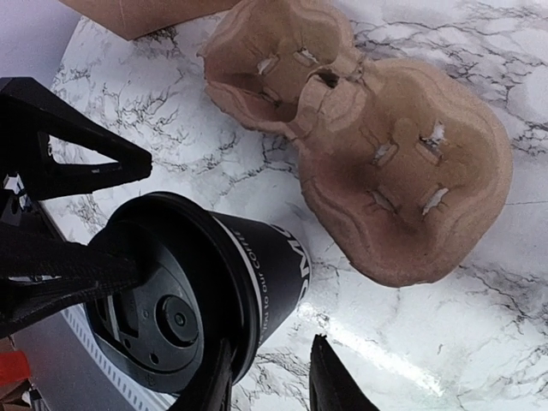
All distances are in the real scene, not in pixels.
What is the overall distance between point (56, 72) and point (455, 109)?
0.642 meters

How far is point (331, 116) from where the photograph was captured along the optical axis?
0.153m

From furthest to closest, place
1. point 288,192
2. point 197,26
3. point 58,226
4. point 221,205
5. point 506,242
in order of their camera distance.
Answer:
point 58,226
point 197,26
point 221,205
point 288,192
point 506,242

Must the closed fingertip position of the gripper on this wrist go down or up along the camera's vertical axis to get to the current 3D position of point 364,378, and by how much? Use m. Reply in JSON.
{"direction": "down", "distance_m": 0.070}

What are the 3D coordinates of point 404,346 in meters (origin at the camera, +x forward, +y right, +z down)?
(0.164, 0.090, 0.094)

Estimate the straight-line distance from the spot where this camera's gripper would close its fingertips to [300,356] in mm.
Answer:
121

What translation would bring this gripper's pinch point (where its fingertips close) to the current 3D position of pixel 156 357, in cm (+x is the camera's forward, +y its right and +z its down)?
(0.5, -4.4, 0.8)

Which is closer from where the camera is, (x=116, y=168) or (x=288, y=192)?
(x=116, y=168)

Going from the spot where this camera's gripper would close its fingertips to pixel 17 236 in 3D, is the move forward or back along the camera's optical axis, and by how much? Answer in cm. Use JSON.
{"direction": "back", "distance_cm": 2.7}

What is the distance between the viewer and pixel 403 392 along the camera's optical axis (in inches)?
6.28

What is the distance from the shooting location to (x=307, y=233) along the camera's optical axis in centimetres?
20.0

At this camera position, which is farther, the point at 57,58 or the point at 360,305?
the point at 57,58

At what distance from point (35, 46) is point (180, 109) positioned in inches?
18.47

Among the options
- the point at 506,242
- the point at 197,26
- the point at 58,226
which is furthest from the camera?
the point at 58,226

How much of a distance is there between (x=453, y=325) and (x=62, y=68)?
0.668m

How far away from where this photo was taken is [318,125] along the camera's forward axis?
0.164 meters

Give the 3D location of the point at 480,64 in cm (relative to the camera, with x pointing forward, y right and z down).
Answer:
(14.9, 14.5, -9.4)

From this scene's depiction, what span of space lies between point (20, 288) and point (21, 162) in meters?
0.065

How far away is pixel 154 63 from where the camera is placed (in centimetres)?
29.0

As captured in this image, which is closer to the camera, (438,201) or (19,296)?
(19,296)

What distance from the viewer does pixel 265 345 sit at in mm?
209

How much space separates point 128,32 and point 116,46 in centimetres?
5.8

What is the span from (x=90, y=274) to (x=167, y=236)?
0.030 m

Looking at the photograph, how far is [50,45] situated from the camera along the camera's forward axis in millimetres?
431

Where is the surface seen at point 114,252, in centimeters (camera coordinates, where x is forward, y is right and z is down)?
(10.6, -6.1, 1.9)

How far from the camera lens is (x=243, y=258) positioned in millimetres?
106

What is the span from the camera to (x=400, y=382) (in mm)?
162
